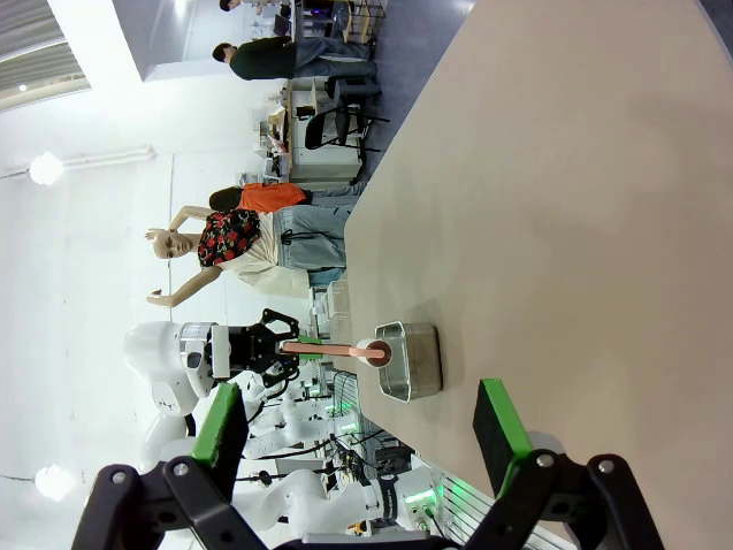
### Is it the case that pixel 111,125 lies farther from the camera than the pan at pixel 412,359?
yes

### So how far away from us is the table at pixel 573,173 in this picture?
The image puts the table at pixel 573,173 at a depth of 0.32 m.

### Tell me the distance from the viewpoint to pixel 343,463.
Pixel 343,463 sits 2.33 m from the camera.

